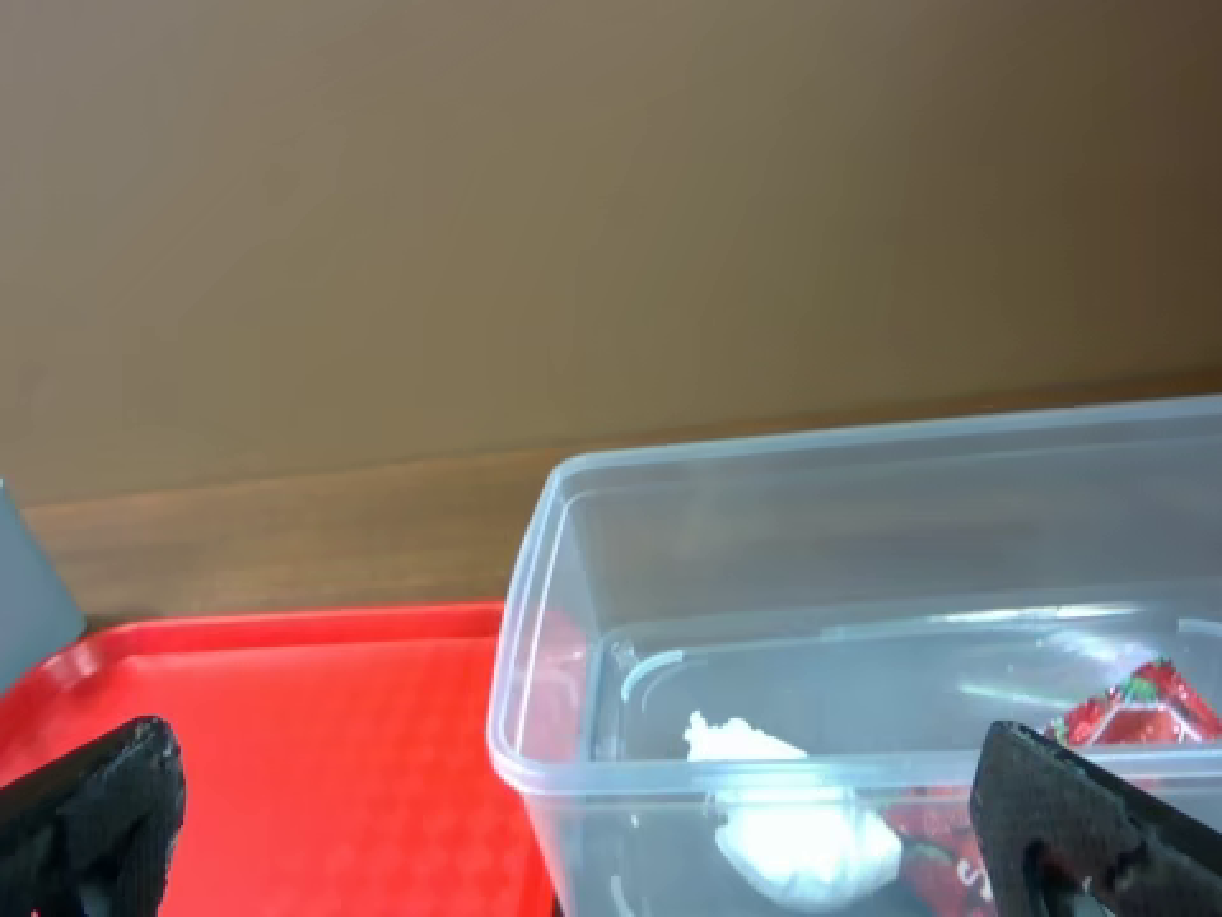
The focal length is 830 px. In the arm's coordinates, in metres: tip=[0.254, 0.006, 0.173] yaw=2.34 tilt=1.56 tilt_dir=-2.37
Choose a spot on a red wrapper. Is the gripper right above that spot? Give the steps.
Red wrapper: at (1149, 709)
Going straight down, the gripper lands: below the picture
Error right in the picture ~ 0.184 m
Error up in the picture ~ 0.157 m
Picture right, in the arm's axes = (cos(yaw), sin(yaw)) = (cos(2.34), sin(2.34)) = (-0.696, 0.718)
Picture up, in the arm's axes = (-sin(yaw), cos(yaw)) = (-0.718, -0.696)
Move = error right * picture right + error up * picture up = 0.184 * (-0.696, 0.718) + 0.157 * (-0.718, -0.696) = (-0.241, 0.023) m
Target = tip + move = (0.254, 0.006) + (-0.241, 0.023) = (0.013, 0.029) m
Length of the move = sqrt((-0.241)**2 + 0.023**2) = 0.242 m
Lined up (within 0.02 m)? 0.242 >= 0.02, so no
